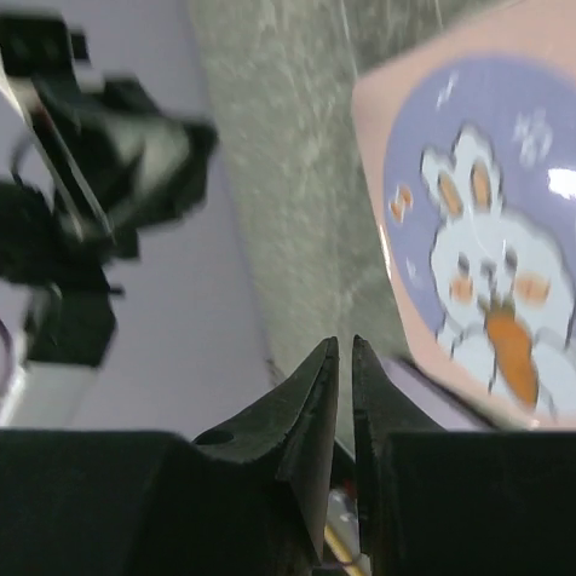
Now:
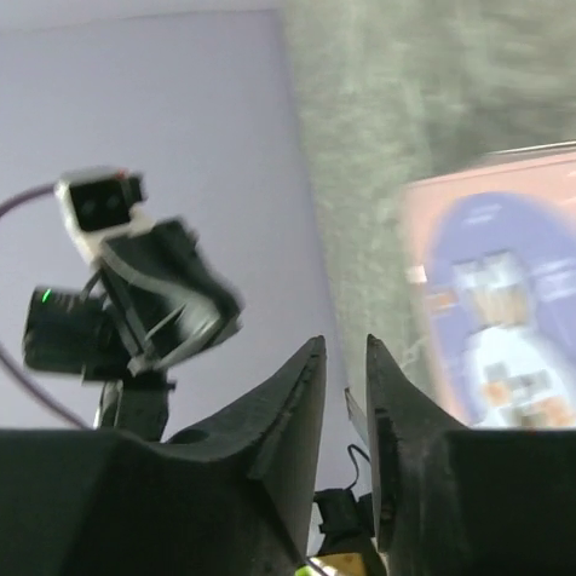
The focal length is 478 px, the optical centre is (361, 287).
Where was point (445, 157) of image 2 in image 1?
hidden
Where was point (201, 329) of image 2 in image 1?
moved
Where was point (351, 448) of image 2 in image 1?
hidden
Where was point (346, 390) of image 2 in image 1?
[269, 361]
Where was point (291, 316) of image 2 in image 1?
[205, 286]
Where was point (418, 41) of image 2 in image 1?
out of view
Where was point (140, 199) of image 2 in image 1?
moved
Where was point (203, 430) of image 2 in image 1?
on the gripper
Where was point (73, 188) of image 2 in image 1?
moved
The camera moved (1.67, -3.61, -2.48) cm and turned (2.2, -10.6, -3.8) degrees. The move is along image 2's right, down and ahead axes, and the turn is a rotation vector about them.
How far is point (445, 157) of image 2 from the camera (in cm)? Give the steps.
In image 1: hidden, so can't triangulate
Estimated depth ≈ 37.9 cm
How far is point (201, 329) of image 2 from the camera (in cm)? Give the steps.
In image 1: it moved, so can't triangulate
Estimated depth ≈ 30.0 cm
